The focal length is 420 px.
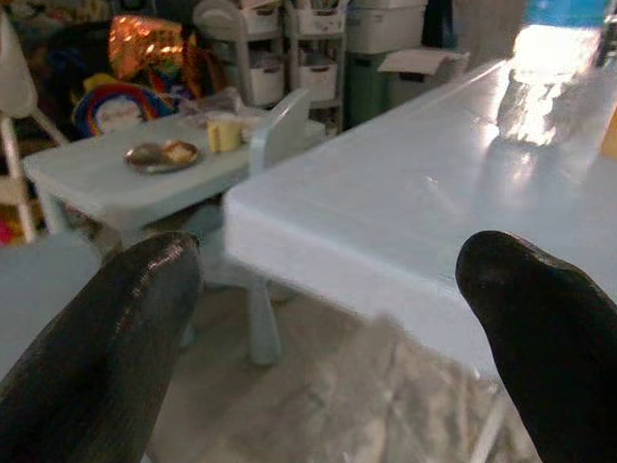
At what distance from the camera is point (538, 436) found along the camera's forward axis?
0.08 metres

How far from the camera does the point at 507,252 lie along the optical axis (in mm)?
88

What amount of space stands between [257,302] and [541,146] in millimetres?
826

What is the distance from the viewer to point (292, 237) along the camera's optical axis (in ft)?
0.85

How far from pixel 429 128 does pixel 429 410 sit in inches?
33.65

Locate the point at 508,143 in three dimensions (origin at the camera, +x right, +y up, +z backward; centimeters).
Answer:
(19.0, 8.4, -39.8)

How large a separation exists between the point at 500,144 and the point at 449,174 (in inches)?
3.87

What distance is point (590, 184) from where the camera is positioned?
0.33 meters

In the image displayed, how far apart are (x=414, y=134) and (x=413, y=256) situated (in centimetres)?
21.7

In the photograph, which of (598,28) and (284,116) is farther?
(284,116)

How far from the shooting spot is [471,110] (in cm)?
50.3

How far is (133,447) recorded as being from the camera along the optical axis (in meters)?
0.07

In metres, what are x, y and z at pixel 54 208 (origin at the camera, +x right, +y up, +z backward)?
(-0.717, 0.066, -1.177)

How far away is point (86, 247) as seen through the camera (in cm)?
48.1

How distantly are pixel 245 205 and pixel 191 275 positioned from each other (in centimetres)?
18.5

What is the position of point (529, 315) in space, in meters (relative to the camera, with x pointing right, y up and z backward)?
(0.041, -0.015, -0.077)

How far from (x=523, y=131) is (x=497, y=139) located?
2.9 cm

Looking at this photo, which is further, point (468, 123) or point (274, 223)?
point (468, 123)

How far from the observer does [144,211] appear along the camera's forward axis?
2.914 feet

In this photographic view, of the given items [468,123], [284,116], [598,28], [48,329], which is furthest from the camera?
[284,116]

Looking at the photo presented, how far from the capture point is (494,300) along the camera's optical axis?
89 mm

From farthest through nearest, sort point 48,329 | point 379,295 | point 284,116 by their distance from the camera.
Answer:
point 284,116, point 379,295, point 48,329

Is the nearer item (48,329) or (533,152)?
(48,329)
